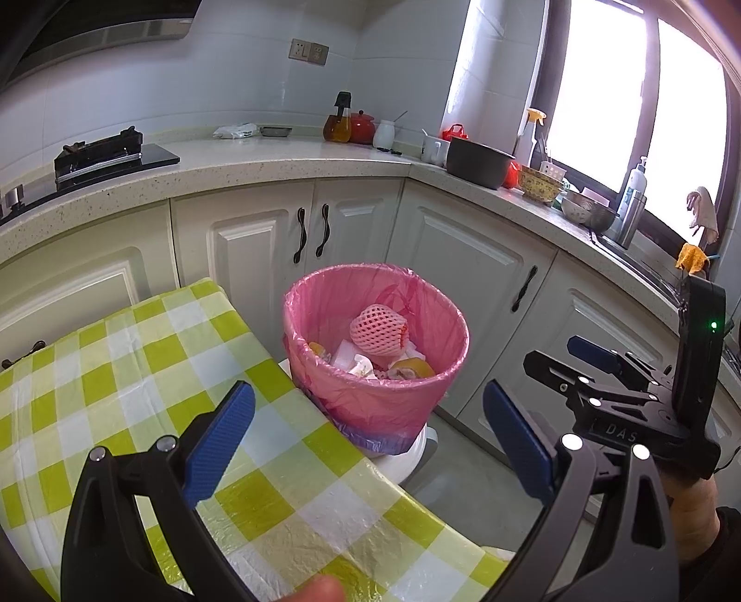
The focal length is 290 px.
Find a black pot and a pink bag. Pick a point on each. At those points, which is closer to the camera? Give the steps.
Black pot: at (472, 161), depth ≈ 60.5 cm
Pink bag: at (382, 417), depth ≈ 28.7 cm
Depths: 28.7 < 60.5
Closer: pink bag
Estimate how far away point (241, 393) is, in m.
0.101
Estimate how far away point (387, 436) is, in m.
0.309
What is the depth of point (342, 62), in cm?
88.4
